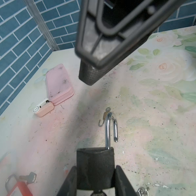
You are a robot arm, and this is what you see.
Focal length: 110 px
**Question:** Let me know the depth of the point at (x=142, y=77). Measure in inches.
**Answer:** 13.6 inches.

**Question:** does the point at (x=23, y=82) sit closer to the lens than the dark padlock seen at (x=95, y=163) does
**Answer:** No.

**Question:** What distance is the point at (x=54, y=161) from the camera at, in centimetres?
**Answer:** 26.0 centimetres.

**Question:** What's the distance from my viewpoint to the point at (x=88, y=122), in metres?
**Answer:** 0.303 metres.

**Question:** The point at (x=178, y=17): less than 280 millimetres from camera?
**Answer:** No.

